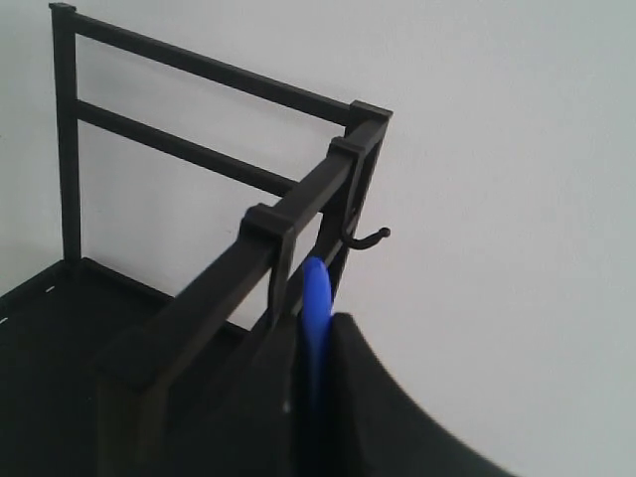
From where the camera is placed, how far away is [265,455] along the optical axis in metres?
0.06

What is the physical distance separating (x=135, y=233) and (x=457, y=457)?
15.46 inches

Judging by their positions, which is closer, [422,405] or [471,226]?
[471,226]

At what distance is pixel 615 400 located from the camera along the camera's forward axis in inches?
15.63

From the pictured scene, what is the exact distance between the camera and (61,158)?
371 mm

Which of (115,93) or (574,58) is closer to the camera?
(574,58)

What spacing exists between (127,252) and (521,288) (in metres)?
0.32

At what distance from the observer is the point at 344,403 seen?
3.10 inches

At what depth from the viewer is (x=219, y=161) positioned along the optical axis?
33.2 centimetres

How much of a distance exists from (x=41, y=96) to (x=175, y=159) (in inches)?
4.61

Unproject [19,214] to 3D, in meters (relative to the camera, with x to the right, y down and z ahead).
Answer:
(-0.268, -0.004, 0.447)

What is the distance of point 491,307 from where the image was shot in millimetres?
379

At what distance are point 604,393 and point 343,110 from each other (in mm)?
317

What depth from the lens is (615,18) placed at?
0.887 ft

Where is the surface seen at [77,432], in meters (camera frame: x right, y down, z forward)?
(-0.147, 0.132, 0.304)

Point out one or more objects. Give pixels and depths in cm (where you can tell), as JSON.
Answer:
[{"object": "top side rail", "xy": [298, 203], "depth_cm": 16.6}, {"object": "J-hook", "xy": [371, 237]}]

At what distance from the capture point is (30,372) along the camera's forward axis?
0.33m
